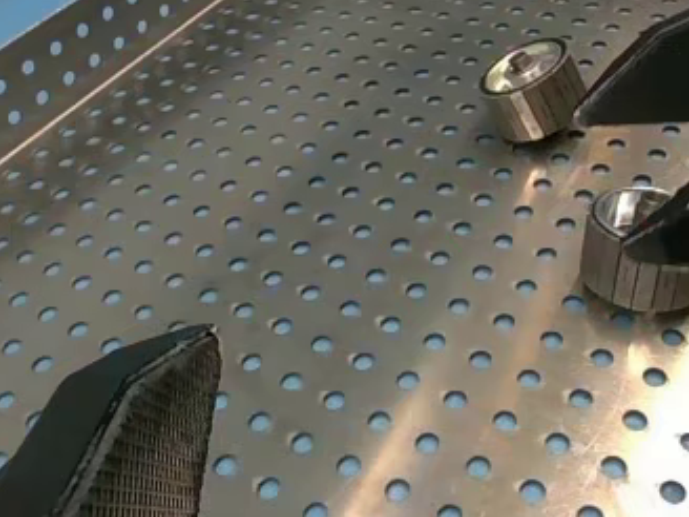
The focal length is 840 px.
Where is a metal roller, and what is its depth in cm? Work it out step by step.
Pixel: (530, 85)
Edge pixels: (491, 109), (578, 72)
Apparent size = sqrt((578 - 491)**2 + (109 - 72)**2) = 95 px
Actual size ~ 3.2 cm
Depth = focal length * actual size / apparent size = 840 * 3.2 / 95 = 28.3 cm
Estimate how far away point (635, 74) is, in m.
0.224
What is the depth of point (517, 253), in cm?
26.4
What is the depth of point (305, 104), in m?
0.334
